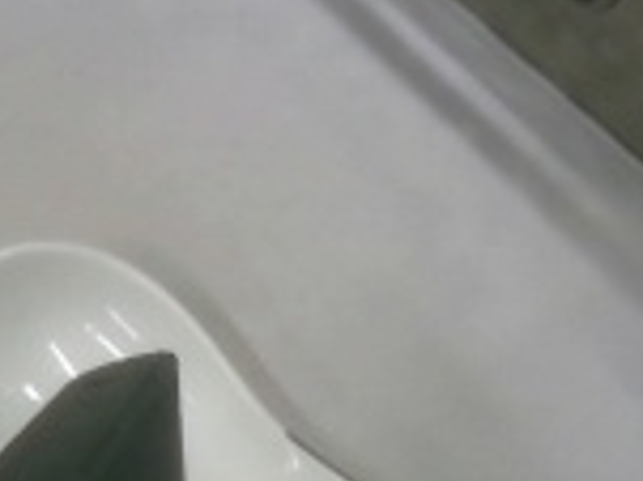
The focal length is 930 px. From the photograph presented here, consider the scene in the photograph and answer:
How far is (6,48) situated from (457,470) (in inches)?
6.00

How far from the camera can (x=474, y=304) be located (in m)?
0.186

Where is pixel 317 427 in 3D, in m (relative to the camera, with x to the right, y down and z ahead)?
(-0.001, 0.036, 0.176)

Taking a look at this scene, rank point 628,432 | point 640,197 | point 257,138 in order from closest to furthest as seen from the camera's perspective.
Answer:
point 628,432 → point 640,197 → point 257,138

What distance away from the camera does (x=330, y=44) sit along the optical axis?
0.227m

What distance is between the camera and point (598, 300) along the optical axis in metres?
0.183

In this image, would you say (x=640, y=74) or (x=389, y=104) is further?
(x=389, y=104)

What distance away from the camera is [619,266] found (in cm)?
18.6

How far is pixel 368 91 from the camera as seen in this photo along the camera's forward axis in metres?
0.218

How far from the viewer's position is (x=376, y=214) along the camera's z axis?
0.200 m

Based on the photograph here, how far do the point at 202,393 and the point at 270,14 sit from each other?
0.104 meters

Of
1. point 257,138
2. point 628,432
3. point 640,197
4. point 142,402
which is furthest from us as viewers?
point 257,138

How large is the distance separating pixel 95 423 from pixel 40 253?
4.01 inches

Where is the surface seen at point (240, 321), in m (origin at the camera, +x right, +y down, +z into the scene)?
(-0.016, 0.017, 0.190)

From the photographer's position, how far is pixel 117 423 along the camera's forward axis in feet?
0.270

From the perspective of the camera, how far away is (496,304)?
18.5 centimetres

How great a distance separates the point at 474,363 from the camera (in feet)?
0.587

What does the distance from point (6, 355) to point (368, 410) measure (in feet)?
0.223

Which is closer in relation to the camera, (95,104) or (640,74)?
(640,74)

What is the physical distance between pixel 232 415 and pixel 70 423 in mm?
87

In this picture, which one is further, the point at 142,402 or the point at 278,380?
the point at 278,380

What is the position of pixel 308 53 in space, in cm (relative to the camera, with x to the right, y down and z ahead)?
(-0.3, -4.4, 22.6)
